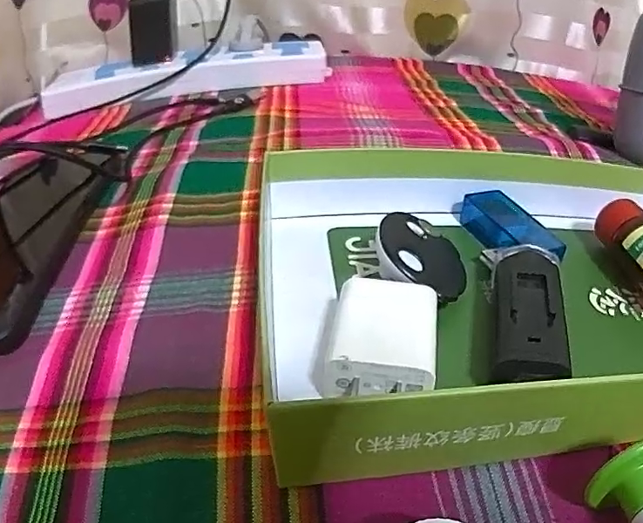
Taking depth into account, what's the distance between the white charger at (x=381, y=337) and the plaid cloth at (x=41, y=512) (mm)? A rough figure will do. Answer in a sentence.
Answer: The white charger at (x=381, y=337) and the plaid cloth at (x=41, y=512) sit about 117 mm from each other.
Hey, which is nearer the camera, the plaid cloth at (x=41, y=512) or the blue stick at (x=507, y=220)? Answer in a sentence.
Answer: Between the plaid cloth at (x=41, y=512) and the blue stick at (x=507, y=220), the one that comes first in depth is the plaid cloth.
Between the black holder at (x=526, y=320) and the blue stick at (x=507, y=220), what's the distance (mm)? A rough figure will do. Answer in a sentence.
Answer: A string stretched from the black holder at (x=526, y=320) to the blue stick at (x=507, y=220) would measure 76 mm.
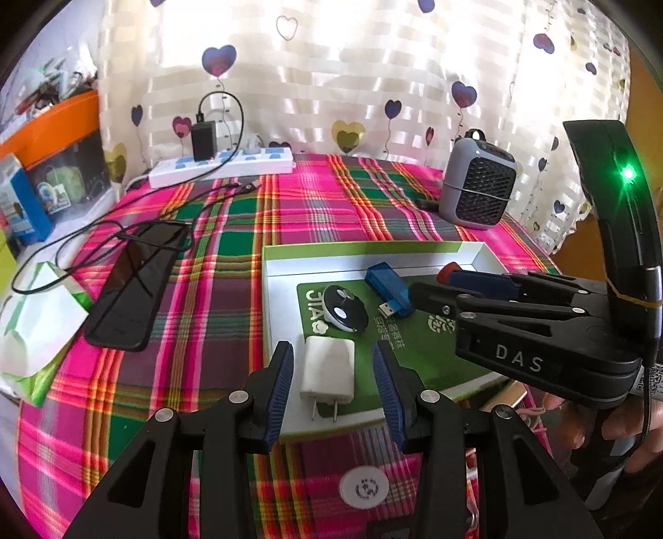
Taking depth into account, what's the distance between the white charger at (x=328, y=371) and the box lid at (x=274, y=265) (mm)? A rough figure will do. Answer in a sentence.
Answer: The white charger at (x=328, y=371) and the box lid at (x=274, y=265) sit about 108 mm from each other.
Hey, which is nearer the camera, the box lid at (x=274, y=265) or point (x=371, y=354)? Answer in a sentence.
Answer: Between the box lid at (x=274, y=265) and point (x=371, y=354), the one that comes first in depth is point (x=371, y=354).
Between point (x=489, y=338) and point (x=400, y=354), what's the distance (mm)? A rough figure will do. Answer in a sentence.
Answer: A string stretched from point (x=489, y=338) to point (x=400, y=354) would measure 111 mm.
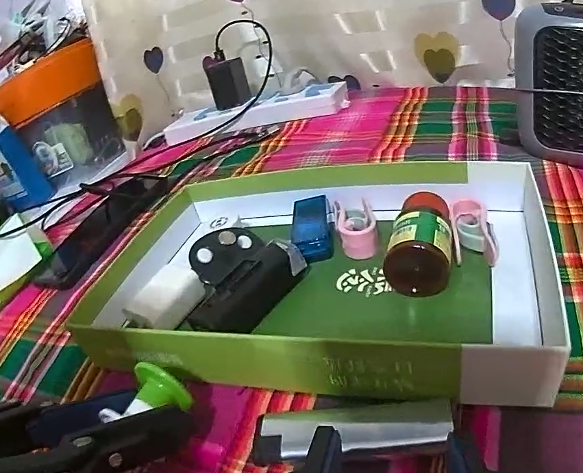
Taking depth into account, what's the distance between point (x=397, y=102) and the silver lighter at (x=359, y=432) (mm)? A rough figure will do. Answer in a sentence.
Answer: Point (x=397, y=102) and the silver lighter at (x=359, y=432) sit about 441 mm from each other.
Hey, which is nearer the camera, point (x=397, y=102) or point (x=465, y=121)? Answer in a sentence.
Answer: Between point (x=397, y=102) and point (x=465, y=121), the one that comes first in depth is point (x=465, y=121).
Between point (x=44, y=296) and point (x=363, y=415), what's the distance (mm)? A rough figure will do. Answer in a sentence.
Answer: A string stretched from point (x=44, y=296) to point (x=363, y=415) would measure 314 mm.
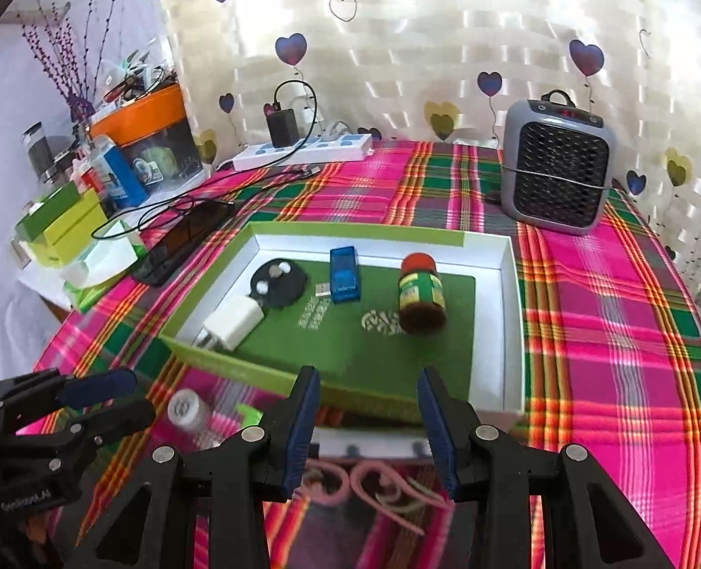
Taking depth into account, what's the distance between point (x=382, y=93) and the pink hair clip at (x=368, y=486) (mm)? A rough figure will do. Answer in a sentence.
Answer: Point (x=382, y=93) and the pink hair clip at (x=368, y=486) sit about 554 mm from each other.
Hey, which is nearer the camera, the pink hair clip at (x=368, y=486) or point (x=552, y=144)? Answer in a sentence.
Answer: Between the pink hair clip at (x=368, y=486) and point (x=552, y=144), the one that comes first in depth is the pink hair clip at (x=368, y=486).
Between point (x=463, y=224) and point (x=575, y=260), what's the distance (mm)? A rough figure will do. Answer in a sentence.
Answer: A string stretched from point (x=463, y=224) to point (x=575, y=260) would measure 122 mm.
